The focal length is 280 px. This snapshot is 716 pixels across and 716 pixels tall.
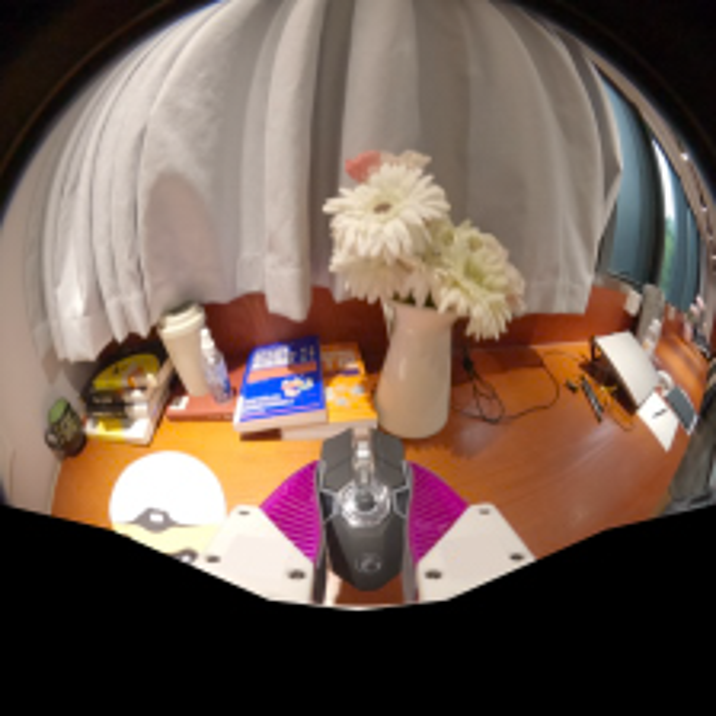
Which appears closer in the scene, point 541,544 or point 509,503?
point 541,544

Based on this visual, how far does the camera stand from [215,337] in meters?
0.531

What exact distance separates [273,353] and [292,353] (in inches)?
1.62

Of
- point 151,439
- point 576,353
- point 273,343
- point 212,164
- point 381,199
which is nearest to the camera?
point 381,199

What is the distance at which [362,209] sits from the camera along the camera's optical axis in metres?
0.241

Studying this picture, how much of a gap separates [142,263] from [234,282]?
183 mm

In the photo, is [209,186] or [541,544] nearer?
[541,544]

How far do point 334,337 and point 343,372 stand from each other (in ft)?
0.350

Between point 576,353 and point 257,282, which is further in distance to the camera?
point 576,353

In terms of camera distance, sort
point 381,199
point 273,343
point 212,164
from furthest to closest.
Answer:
point 273,343
point 212,164
point 381,199

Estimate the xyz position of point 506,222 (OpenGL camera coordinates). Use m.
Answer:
(0.251, 0.229, -0.385)

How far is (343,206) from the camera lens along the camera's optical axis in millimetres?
246

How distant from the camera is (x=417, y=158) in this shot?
25.4 centimetres

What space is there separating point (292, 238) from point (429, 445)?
35.9cm

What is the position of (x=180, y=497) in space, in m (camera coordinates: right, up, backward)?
(-0.261, -0.205, -0.307)

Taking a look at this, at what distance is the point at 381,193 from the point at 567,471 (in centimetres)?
49.7

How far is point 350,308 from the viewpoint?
0.554m

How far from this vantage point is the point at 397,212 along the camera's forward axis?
8.82 inches

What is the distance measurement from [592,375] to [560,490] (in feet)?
1.420

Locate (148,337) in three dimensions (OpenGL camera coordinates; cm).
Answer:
(-47.4, 4.5, -49.7)

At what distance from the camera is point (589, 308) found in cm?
65.3

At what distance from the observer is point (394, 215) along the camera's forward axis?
0.738 ft

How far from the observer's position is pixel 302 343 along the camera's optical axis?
1.804 feet
